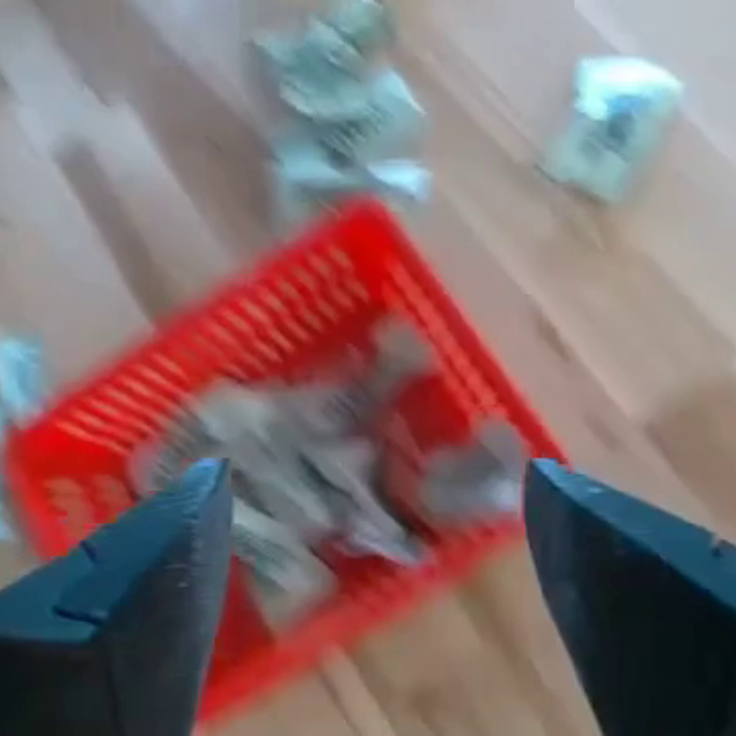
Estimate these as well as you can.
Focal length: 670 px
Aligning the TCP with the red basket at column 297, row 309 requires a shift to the left.
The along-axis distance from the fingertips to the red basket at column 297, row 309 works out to 14 cm.
